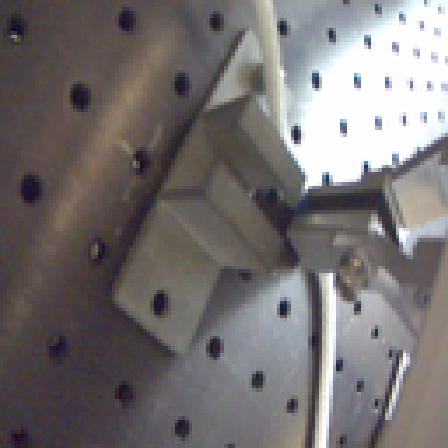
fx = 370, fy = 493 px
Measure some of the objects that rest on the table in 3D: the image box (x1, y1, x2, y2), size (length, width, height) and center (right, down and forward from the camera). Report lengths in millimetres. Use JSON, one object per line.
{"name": "gray metal bracket", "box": [112, 32, 304, 354], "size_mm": [83, 29, 28], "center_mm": [3, -10, 111]}

